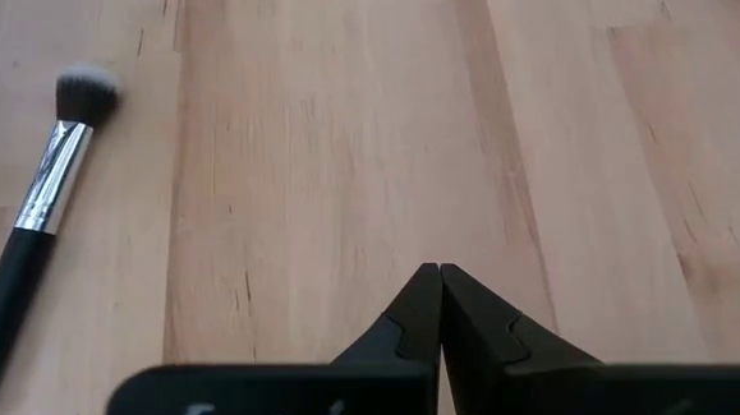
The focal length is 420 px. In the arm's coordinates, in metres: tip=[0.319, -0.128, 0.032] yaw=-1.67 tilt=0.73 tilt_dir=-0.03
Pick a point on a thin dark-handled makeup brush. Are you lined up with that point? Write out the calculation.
Thin dark-handled makeup brush: pixel (86, 83)
Where the gripper would land if it went straight down: (439, 308)
Offset right in the picture ≈ -0.146 m
Offset up in the picture ≈ 0.092 m
Picture right, in the arm's axes = (cos(yaw), sin(yaw)) = (cos(-1.67), sin(-1.67)) = (-0.099, -0.995)
Picture up, in the arm's axes = (-sin(yaw), cos(yaw)) = (0.995, -0.099)
Move = offset right · picture right + offset up · picture up = -0.146 · (-0.099, -0.995) + 0.092 · (0.995, -0.099) = (0.106, 0.136) m
New position = tip + move = (0.319, -0.128) + (0.106, 0.136) = (0.425, 0.008) m
Length of the move = √(0.106² + 0.136²) = 0.172 m
Lined up (within 0.02 m)? 0.172 ≥ 0.02, so no
